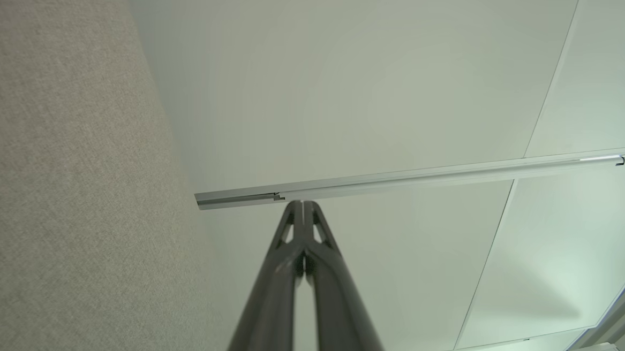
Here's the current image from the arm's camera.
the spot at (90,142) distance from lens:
20.6 cm
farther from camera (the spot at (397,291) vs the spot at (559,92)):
the spot at (397,291)
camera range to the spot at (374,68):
60.3 cm
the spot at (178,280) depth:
32.9 cm
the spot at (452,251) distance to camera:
87.2 cm
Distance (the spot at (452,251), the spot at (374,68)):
64.9 cm
